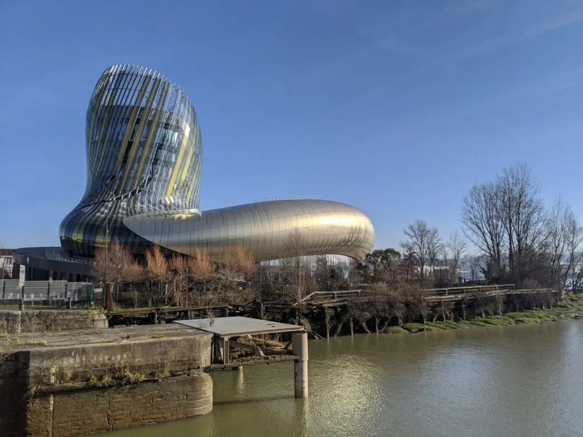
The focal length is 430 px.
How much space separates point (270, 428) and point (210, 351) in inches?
106

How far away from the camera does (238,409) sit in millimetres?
12758

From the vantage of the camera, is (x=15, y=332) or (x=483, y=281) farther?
(x=483, y=281)

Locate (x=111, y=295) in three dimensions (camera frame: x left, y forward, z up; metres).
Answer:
(10.45, 25.02, -4.49)

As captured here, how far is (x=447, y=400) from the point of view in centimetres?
1382

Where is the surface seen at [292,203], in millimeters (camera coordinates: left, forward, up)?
(-88, 44344, 1497)

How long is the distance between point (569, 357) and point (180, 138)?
1872 inches

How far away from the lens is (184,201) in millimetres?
56781

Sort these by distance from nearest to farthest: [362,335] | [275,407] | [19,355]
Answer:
[19,355] < [275,407] < [362,335]

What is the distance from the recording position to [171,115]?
5462 centimetres

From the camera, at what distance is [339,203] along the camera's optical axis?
48312 millimetres

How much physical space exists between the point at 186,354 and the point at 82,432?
298cm

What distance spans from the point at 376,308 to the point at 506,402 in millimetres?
15879

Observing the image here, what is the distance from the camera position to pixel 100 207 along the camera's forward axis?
4731 centimetres

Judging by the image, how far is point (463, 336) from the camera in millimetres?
27422

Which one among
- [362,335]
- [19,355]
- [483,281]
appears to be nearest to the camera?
[19,355]

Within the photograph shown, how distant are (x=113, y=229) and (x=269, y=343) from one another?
31.1 meters

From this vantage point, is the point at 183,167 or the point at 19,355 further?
the point at 183,167

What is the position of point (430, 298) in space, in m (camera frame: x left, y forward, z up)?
(-10.63, 32.84, -6.11)

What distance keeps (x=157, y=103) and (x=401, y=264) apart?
35349 millimetres

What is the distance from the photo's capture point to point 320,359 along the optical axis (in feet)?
66.3

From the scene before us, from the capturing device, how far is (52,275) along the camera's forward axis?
1813 inches

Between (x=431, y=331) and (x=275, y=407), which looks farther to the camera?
(x=431, y=331)
